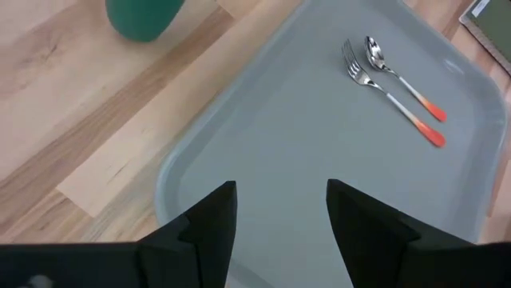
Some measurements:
The fingertips would draw even with the fork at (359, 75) after a forward move of 27 centimeters.
Distance from the claw tips to the spoon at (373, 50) is estimated at 33 centimeters.
Relative to the gripper, the fork is on the right.
In this camera frame, the fingers aim at the fork once they move up.
